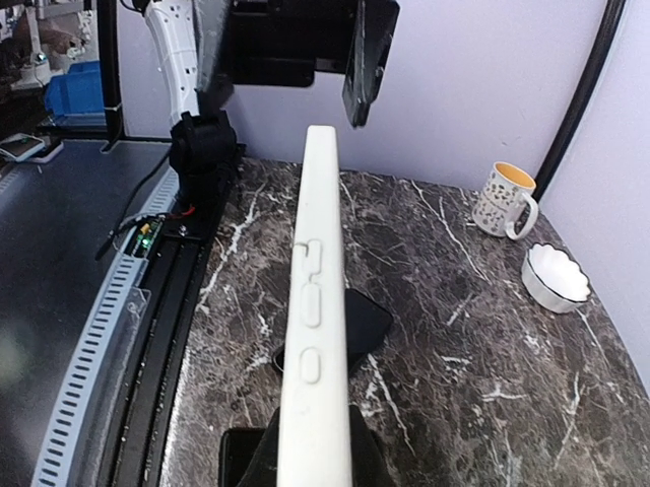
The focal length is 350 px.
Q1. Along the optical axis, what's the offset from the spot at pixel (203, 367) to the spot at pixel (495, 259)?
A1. approximately 0.215 metres

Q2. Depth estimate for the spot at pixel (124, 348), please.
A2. approximately 0.329 metres

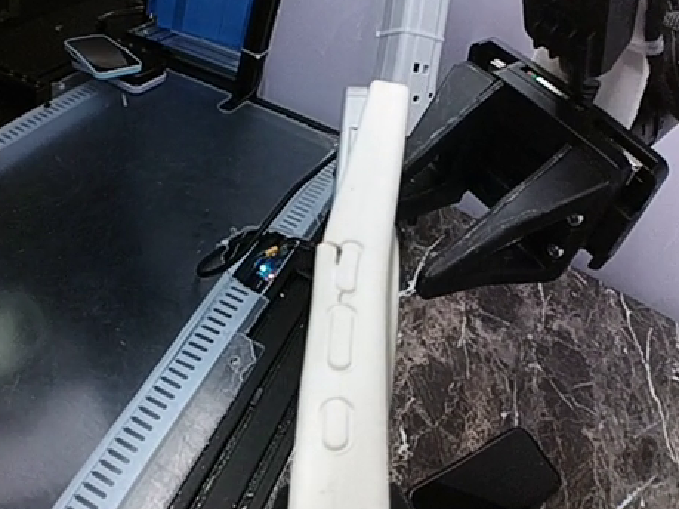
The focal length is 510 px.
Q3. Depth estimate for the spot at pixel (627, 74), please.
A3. approximately 0.162 metres

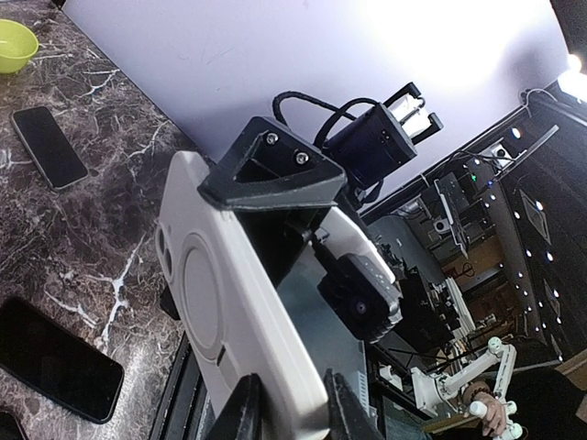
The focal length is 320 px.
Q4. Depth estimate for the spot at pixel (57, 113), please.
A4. approximately 0.391 metres

